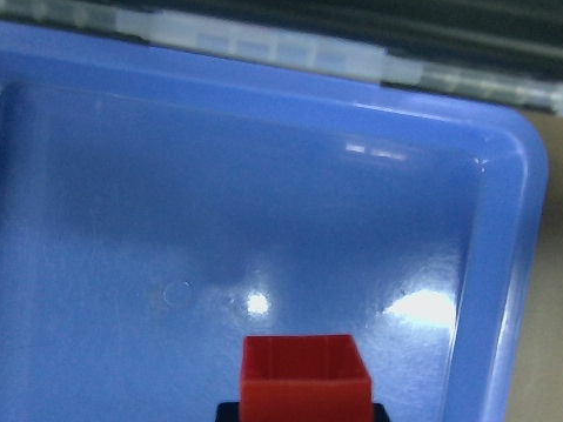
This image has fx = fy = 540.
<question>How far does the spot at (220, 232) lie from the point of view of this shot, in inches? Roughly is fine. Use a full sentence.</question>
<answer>The estimated depth of the spot at (220, 232) from the camera is 12 in.</answer>
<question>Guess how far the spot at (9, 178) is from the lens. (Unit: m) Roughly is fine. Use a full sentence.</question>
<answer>The spot at (9, 178) has a depth from the camera of 0.30 m.</answer>
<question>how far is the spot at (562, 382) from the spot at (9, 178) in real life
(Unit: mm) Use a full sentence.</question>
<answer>The spot at (9, 178) and the spot at (562, 382) are 360 mm apart.</answer>
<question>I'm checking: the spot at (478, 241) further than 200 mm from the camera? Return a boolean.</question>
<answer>true</answer>
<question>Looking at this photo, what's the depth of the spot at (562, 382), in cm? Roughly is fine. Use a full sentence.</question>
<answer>The spot at (562, 382) lies at roughly 35 cm from the camera.</answer>
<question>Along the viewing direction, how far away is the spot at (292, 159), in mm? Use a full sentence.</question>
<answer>The distance from the camera to the spot at (292, 159) is 320 mm.</answer>
